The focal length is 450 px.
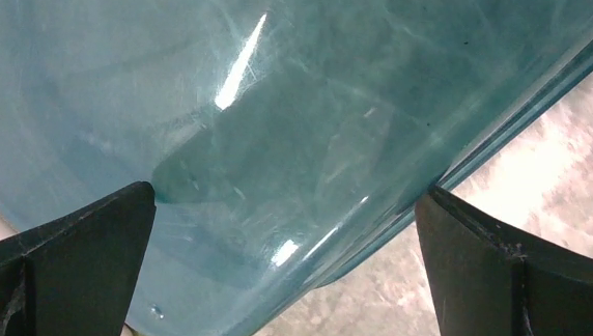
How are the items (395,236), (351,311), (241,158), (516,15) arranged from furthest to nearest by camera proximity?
(351,311), (241,158), (395,236), (516,15)

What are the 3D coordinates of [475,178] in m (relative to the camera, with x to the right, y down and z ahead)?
(0.075, 0.004, 0.189)

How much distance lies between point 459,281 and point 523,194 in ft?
0.30

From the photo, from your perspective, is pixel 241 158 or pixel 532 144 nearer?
pixel 532 144

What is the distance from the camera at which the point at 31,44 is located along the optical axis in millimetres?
280

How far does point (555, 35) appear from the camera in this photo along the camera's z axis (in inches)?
5.81

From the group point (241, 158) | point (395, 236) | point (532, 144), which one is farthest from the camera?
point (241, 158)

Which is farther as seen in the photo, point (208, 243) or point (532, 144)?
point (208, 243)

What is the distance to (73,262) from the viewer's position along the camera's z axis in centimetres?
9.9

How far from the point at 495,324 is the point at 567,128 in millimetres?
105

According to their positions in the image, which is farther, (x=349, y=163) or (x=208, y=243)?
(x=208, y=243)

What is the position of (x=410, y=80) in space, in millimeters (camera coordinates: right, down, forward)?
(46, -35, 179)

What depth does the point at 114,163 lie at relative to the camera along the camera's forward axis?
299 mm

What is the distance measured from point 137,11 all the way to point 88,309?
166 mm

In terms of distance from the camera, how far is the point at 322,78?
0.20m

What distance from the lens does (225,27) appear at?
20.5cm

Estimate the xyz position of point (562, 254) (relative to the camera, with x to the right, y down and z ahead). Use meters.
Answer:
(0.050, 0.016, 0.085)

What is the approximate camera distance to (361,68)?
0.19 metres

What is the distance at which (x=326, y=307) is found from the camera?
275 millimetres

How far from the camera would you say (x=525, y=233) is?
97 millimetres

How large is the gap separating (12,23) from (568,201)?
32.2cm

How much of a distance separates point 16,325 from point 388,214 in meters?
0.16

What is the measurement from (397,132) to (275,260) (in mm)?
119
